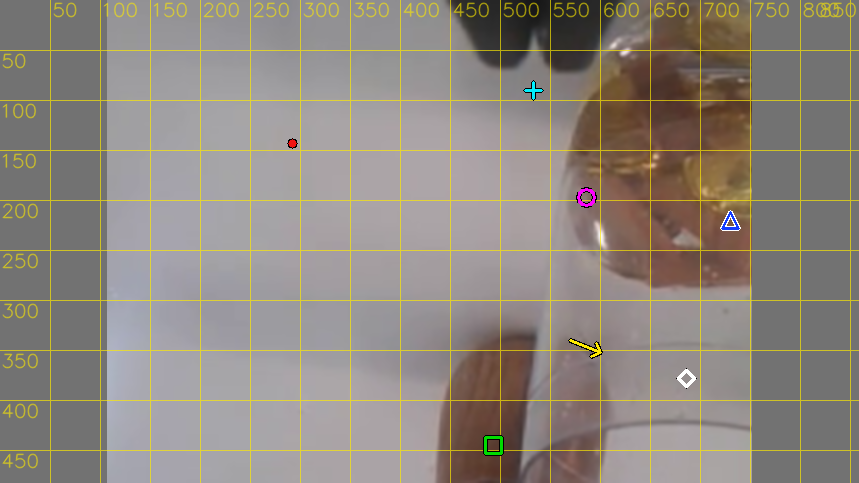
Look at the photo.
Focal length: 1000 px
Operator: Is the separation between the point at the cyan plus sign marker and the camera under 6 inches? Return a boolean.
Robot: false
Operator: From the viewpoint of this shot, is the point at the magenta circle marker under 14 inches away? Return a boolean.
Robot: true
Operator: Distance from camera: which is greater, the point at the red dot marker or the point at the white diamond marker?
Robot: the point at the red dot marker
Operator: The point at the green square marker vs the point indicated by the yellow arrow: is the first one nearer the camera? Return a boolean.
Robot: false
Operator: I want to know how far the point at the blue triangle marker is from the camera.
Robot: 9 inches
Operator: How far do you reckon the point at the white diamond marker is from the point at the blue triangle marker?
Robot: 2 inches
